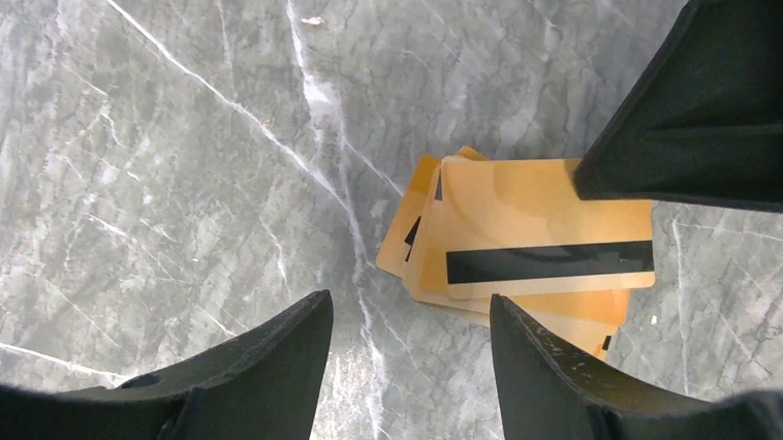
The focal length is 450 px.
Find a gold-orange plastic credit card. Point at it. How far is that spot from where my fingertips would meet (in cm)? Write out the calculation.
Where the fingertips would meet: at (410, 303), depth: about 14.9 cm
Gold-orange plastic credit card: at (537, 242), depth: about 17.7 cm
Ahead = object depth - fingertip depth = 17.7 - 14.9 = 2.8 cm
Right of the fingertips: about 4.9 cm
Down from the fingertips: about -2.1 cm
Straight-line distance = sqrt(ahead^2 + right^2 + down^2) = sqrt(2.8^2 + 4.9^2 + (-2.1)^2) = 6.0 cm
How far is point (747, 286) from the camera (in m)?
0.206
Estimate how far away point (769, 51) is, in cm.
11.4
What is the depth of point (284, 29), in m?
0.189
